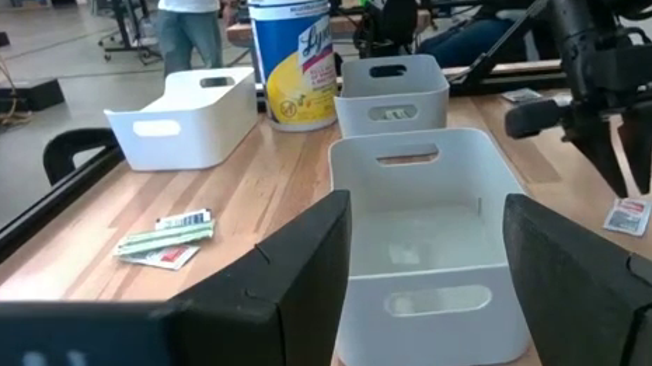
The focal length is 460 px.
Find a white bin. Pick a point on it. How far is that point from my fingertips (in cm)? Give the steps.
Where the fingertips would meet: pixel (436, 219), depth ≈ 11.0 cm
White bin: pixel (184, 133), depth ≈ 57.9 cm
Ahead = object depth - fingertip depth = 57.9 - 11.0 = 46.9 cm
Right of the fingertips ≈ -27.9 cm
Down from the fingertips ≈ -2.7 cm
Straight-line distance = sqrt(ahead^2 + right^2 + down^2) = sqrt(46.9^2 + (-27.9)^2 + (-2.7)^2) = 54.6 cm
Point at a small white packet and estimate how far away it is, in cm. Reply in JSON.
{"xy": [630, 213], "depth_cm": 41.9}
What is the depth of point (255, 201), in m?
0.510
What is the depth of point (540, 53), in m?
0.881
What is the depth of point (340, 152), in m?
0.421
